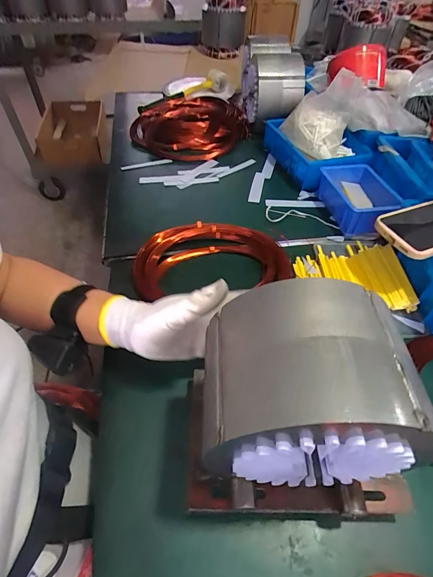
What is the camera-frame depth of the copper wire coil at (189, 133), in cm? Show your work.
Opposite edges: (129, 134), (248, 125)
True size across the line of sight ≈ 28.3 cm
Size in pixels = √((248 - 129)² + (134 - 125)²) = 119 px
Focal length ≈ 330 px
Distance = focal length · true size / size in pixels = 330 · 28.3 / 119 = 78.5 cm
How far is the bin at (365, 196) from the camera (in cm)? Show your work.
Opposite edges: (319, 199), (402, 199)
True size across the line of sight ≈ 14.7 cm
Size in pixels = 402 - 319 = 83 px
Distance = focal length · true size / size in pixels = 330 · 14.7 / 83 = 58.4 cm
